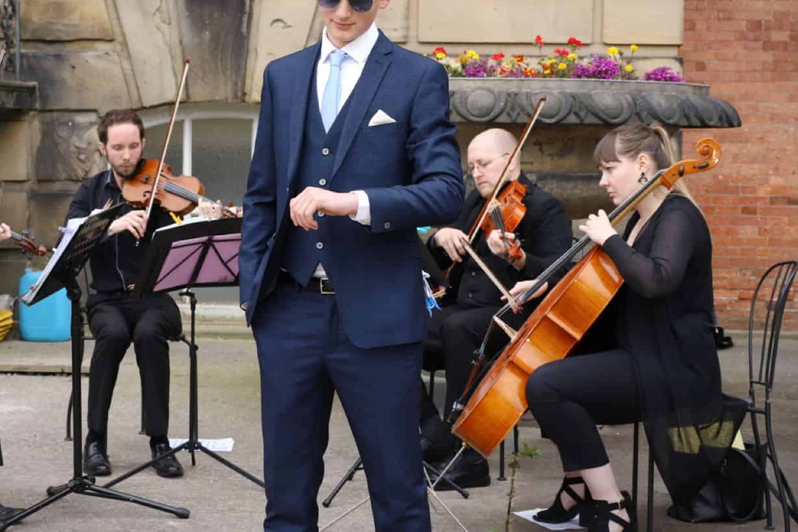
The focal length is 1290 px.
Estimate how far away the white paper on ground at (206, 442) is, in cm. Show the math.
Opposite edges: (170, 444), (234, 444)
True size: about 28.0 cm
Size in the image = 234 - 170 = 64 px
Distance from the camera = focal length * true size / size in the image = 1290 * 28.0 / 64 = 564.4 cm
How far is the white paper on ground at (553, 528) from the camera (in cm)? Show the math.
Opposite edges: (513, 514), (583, 528)
True size: about 24.8 cm
Size in the image = sqrt((583 - 513)^2 + (528 - 514)^2) = 71 px
Distance from the camera = focal length * true size / size in the image = 1290 * 24.8 / 71 = 450.6 cm
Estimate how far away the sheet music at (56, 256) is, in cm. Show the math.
Opposite edges: (86, 217), (34, 304)
True size: about 35.7 cm
Size in the image = sqrt((86 - 34)^2 + (304 - 217)^2) = 101 px
Distance from the camera = focal length * true size / size in the image = 1290 * 35.7 / 101 = 456.0 cm
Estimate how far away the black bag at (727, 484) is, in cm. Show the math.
Opposite edges: (667, 510), (764, 510)
True size: about 33.5 cm
Size in the image = 764 - 667 = 97 px
Distance from the camera = focal length * true size / size in the image = 1290 * 33.5 / 97 = 445.5 cm
